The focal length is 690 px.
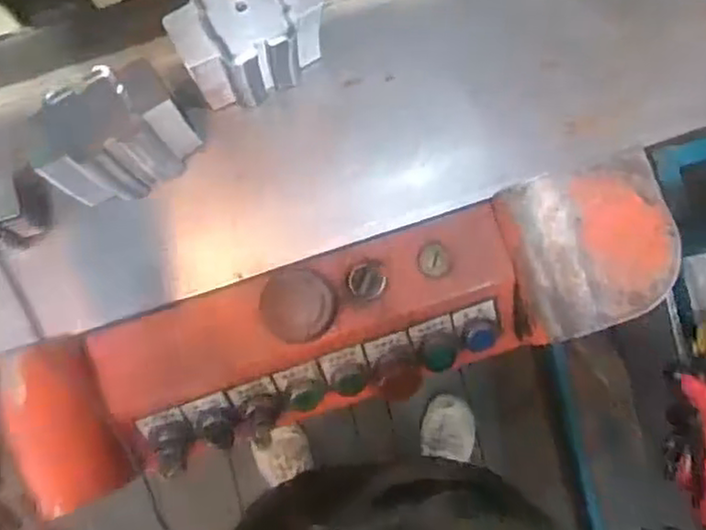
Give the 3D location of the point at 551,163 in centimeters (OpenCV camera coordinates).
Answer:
(16.6, -8.5, 57.5)

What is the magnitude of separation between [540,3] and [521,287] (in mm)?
242

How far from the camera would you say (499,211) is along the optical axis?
56.3 centimetres

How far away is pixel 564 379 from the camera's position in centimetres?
135.7

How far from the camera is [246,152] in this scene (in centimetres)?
58.1

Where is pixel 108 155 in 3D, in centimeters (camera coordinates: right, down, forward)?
(-17.1, -7.6, 47.8)

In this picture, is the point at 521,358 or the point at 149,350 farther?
the point at 521,358

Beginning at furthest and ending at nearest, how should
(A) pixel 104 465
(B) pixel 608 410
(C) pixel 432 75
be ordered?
(B) pixel 608 410 > (C) pixel 432 75 > (A) pixel 104 465

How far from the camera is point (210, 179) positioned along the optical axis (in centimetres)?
57.4

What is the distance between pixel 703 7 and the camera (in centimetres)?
59.3

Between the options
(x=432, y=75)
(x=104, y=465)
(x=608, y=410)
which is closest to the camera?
(x=104, y=465)

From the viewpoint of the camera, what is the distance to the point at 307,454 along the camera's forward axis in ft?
4.31

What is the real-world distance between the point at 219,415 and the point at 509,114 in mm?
355

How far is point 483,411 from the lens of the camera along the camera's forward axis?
4.496 feet

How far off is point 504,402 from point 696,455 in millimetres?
876

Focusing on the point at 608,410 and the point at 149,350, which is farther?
the point at 608,410

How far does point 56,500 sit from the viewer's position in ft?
1.68

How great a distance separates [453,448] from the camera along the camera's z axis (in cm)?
132.6

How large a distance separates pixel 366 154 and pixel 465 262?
127 millimetres

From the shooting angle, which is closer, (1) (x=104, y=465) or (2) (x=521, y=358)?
(1) (x=104, y=465)

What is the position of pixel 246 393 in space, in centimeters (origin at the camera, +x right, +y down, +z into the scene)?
(-8.9, 10.7, 57.2)

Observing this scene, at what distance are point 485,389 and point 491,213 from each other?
86.1 centimetres

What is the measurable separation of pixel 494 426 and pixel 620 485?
0.26 m
